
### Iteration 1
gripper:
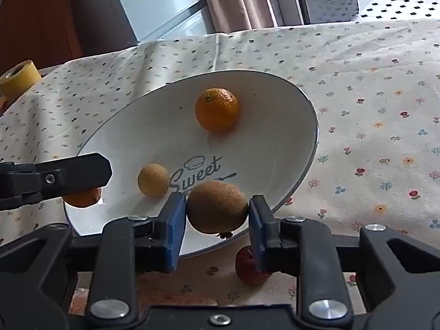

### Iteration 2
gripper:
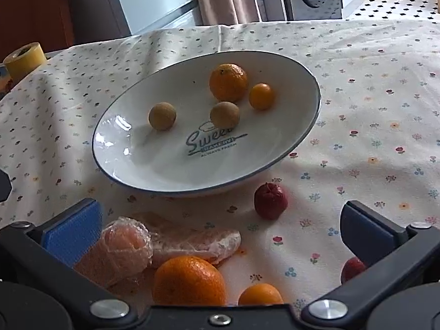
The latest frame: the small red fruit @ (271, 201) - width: 0.025 metres
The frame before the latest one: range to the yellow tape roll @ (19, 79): 0.574 metres
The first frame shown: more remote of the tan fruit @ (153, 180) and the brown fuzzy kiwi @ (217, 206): the tan fruit
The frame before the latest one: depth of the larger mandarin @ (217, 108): 0.314 metres
